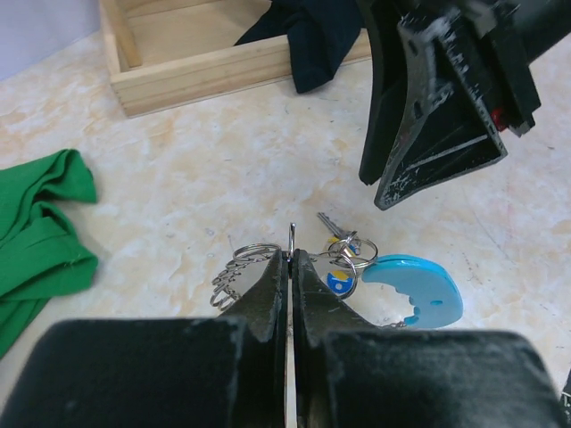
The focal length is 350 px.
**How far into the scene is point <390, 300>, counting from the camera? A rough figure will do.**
Around 30 centimetres.

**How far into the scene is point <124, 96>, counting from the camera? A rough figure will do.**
Around 40 centimetres.

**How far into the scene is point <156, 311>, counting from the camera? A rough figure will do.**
Around 30 centimetres.

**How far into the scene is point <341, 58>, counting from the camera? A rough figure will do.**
Around 42 centimetres.

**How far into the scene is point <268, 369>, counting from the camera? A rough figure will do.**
Around 5 centimetres.

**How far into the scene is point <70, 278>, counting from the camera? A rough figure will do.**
Around 29 centimetres.

